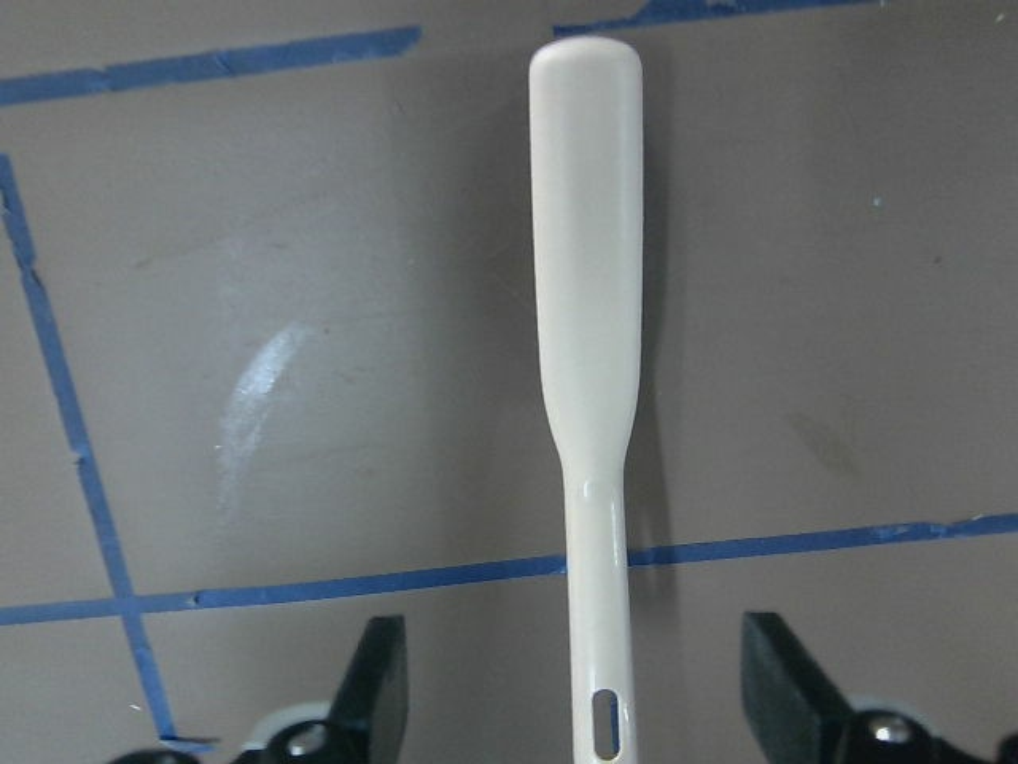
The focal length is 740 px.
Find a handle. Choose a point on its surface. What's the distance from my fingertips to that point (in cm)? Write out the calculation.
Where the fingertips would meet: pixel (570, 649), depth: about 16.0 cm
Handle: pixel (584, 78), depth: about 25.0 cm
Ahead = object depth - fingertip depth = 25.0 - 16.0 = 9.0 cm
Right of the fingertips: about 1.2 cm
Down from the fingertips: about -16.1 cm
Total distance = sqrt(ahead^2 + right^2 + down^2) = sqrt(9.0^2 + 1.2^2 + (-16.1)^2) = 18.5 cm
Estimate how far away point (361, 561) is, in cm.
36.1
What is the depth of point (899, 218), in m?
0.313
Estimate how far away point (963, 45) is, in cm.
29.3
